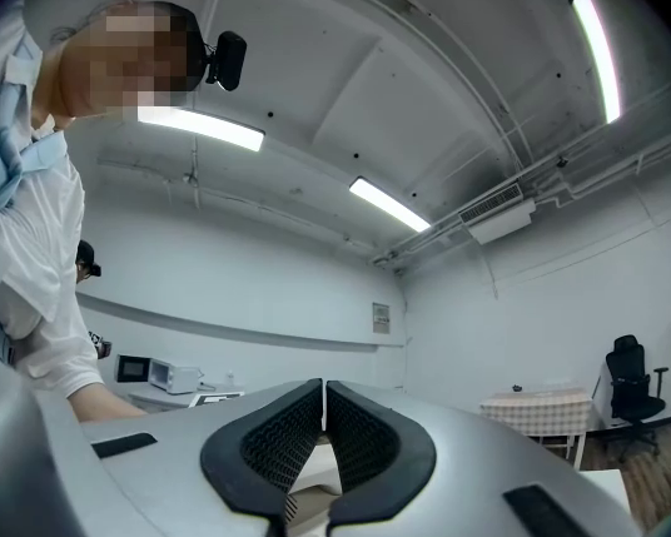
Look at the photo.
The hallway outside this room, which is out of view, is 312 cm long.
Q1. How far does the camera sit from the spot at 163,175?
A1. Approx. 1.65 meters.

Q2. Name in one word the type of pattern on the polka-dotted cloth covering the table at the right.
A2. Checkered

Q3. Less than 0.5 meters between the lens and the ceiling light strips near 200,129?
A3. No.

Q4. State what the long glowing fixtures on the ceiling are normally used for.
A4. They are normally used to light up the room.

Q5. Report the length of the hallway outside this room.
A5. The hallway outside this room is 312 cm long.

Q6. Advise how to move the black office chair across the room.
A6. Roll it gently by its backrest.

